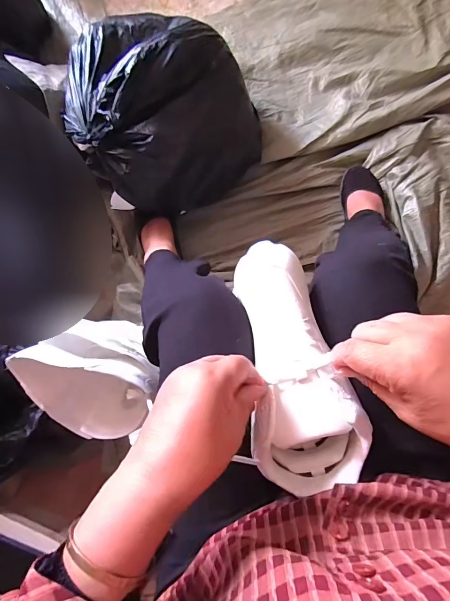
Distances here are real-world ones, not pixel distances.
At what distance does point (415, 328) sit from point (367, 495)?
0.145 metres

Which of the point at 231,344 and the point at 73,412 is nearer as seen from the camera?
the point at 231,344

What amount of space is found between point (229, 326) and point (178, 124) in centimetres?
49.7

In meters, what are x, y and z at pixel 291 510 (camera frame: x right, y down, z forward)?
(0.056, 0.175, 0.293)

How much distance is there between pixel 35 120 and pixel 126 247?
31.2 centimetres

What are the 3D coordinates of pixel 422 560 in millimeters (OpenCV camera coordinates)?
(118, 156, 210)

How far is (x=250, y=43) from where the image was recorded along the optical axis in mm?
894

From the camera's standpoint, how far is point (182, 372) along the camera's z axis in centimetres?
27.0

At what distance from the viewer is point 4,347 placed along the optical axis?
26.33 inches

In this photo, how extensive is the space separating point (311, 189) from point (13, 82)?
64.3cm

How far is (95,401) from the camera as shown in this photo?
1.882 feet

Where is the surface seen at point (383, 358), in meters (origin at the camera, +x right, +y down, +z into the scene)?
(0.111, 0.040, 0.245)

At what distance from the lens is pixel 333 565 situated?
0.220m

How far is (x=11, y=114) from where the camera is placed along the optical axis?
2.312 feet

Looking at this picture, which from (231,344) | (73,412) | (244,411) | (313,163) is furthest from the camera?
(313,163)

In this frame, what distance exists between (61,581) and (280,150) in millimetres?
836

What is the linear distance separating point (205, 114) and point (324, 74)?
36.1 cm

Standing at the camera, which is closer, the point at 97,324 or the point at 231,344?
the point at 231,344

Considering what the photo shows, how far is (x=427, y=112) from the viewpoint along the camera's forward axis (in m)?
0.808

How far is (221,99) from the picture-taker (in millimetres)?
723

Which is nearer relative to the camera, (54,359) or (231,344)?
(231,344)

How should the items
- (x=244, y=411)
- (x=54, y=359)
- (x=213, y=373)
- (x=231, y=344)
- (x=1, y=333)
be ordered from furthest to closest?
1. (x=1, y=333)
2. (x=54, y=359)
3. (x=231, y=344)
4. (x=244, y=411)
5. (x=213, y=373)

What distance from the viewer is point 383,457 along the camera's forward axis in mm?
572
